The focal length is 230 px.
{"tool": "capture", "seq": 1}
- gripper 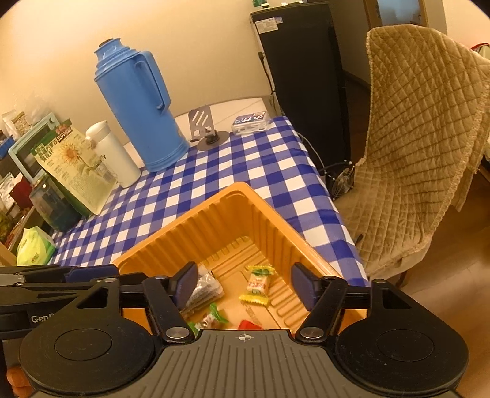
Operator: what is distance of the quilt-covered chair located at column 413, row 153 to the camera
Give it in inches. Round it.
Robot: 20
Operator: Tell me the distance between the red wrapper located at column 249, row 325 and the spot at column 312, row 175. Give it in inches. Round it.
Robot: 10
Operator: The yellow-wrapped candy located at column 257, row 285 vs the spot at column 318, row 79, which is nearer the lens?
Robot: yellow-wrapped candy located at column 257, row 285
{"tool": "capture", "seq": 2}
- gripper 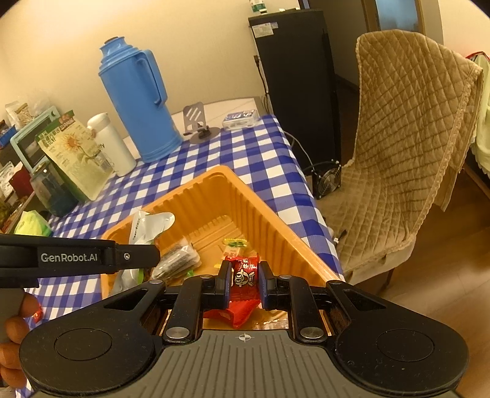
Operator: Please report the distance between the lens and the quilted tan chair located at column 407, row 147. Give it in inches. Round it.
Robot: 20
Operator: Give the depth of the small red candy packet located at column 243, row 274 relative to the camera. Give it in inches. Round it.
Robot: 5
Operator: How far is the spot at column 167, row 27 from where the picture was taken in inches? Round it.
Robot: 33
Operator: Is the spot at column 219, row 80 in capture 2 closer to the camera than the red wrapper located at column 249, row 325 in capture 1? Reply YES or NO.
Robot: NO
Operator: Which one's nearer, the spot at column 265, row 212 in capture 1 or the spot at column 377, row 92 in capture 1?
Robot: spot at column 265, row 212 in capture 1
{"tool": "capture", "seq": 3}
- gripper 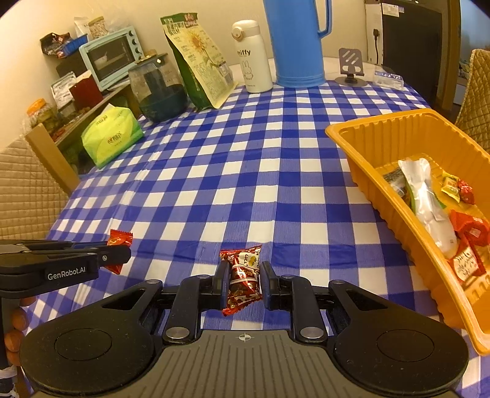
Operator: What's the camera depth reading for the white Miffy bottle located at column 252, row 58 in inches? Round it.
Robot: 17
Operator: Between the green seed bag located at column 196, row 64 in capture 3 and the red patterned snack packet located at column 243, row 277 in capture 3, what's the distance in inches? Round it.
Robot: 19
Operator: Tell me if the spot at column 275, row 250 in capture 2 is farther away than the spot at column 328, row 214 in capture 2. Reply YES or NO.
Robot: NO
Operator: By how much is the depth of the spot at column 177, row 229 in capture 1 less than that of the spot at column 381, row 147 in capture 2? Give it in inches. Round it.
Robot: 14
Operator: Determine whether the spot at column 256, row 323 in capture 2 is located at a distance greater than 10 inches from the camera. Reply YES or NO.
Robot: NO
